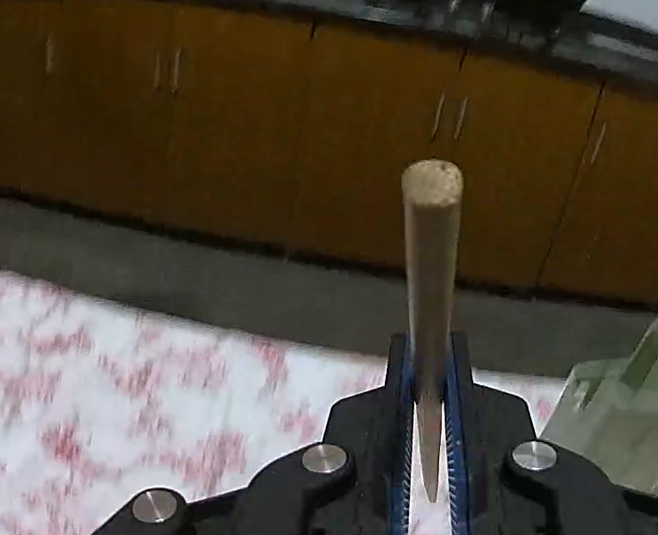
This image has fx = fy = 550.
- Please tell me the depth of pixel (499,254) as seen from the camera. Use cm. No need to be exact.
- 156 centimeters
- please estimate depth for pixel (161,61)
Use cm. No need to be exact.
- 137 centimeters
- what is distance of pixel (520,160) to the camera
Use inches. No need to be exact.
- 55 inches
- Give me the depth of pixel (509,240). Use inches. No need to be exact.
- 60 inches
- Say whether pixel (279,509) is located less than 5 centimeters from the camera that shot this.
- no
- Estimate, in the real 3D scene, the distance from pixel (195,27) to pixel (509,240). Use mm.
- 1055 millimeters
